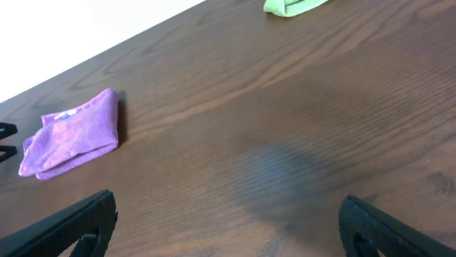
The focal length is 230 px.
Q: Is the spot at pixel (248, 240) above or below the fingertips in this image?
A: below
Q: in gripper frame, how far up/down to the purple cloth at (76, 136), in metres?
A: 0.087 m down
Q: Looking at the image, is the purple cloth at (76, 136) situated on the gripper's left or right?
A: left
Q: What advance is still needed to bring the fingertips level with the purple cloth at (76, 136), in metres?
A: about 0.239 m
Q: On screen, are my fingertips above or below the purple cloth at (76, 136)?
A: below
